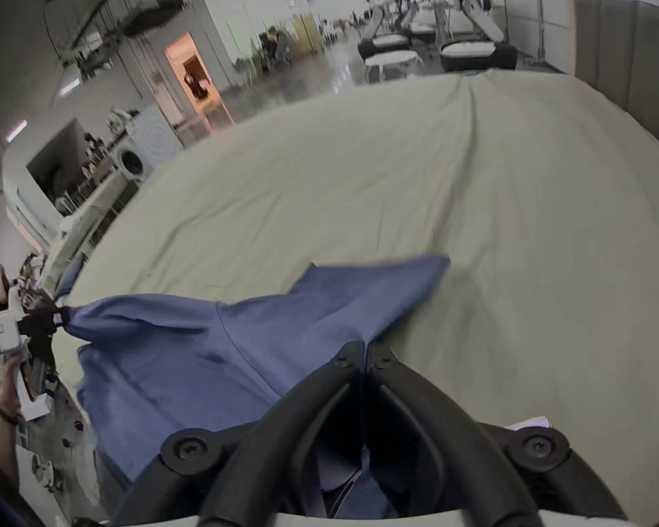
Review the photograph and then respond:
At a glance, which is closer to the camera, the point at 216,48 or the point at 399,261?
the point at 399,261

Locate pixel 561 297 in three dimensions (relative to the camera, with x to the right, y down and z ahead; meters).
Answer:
(0.227, 0.040, 0.175)

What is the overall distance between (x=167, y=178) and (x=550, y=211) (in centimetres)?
118.7

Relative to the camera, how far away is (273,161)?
0.55 m

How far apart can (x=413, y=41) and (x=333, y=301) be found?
15.618ft

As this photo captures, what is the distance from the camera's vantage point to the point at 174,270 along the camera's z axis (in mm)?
429

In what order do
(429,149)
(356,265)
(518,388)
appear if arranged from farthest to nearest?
1. (429,149)
2. (356,265)
3. (518,388)

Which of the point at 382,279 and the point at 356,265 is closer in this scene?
the point at 382,279

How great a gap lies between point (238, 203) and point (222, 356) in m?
0.33

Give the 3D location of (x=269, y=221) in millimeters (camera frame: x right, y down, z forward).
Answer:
(-101, -69, 405)

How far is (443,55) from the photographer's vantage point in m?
1.52

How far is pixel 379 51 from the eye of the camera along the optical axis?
2498 mm

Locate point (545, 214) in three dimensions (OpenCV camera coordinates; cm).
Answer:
(26.7, -5.7, 22.8)

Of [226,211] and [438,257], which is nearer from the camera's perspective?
[438,257]

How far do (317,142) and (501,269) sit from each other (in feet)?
1.55

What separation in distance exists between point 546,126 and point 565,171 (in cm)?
16.4

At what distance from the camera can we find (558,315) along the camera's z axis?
168 millimetres

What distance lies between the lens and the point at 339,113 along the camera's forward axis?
2.010 feet

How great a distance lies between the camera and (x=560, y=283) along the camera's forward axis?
0.18 meters

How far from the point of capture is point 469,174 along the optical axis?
312mm

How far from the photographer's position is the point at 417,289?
0.23 m

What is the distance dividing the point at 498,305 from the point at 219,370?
0.944ft

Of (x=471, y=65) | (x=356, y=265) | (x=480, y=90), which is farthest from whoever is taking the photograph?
(x=471, y=65)
